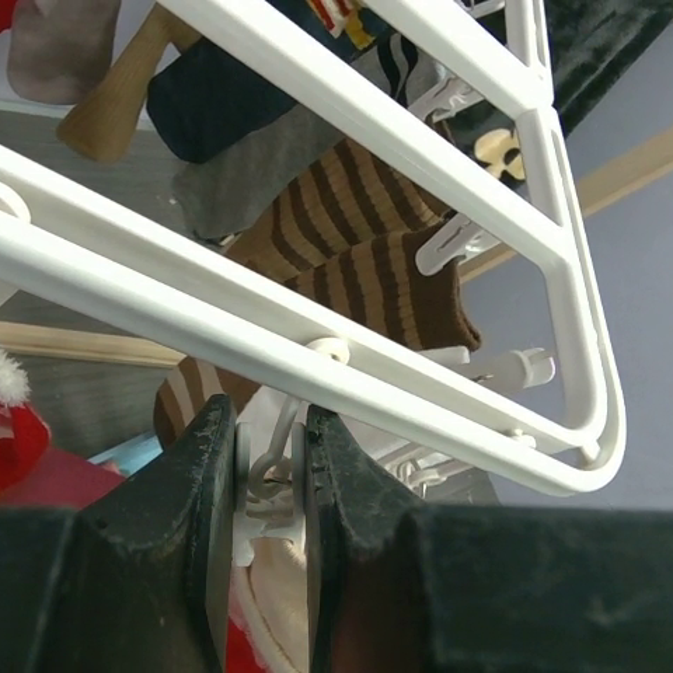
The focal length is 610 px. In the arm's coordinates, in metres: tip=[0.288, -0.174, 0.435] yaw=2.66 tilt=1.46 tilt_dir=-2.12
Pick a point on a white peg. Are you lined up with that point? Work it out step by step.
White peg: at (272, 470)
Going straight down, the gripper lands at: (265, 412)
Gap right in the image ≈ 0.001 m
Gap up in the image ≈ -0.014 m
Image right, in the arm's axes = (cos(yaw), sin(yaw)) = (cos(2.66), sin(2.66)) = (-0.886, 0.463)
Image up, in the arm's axes = (-sin(yaw), cos(yaw)) = (-0.463, -0.886)
Move = gap right × image right + gap up × image up = 0.001 × (-0.886, 0.463) + (-0.014) × (-0.463, -0.886) = (0.006, 0.013) m
Goal = tip + move = (0.288, -0.174) + (0.006, 0.013) = (0.294, -0.161) m
Distance to move = √(0.006² + 0.013²) = 0.014 m
Lined up (within 0.02 m)? 0.014 < 0.02, so yes
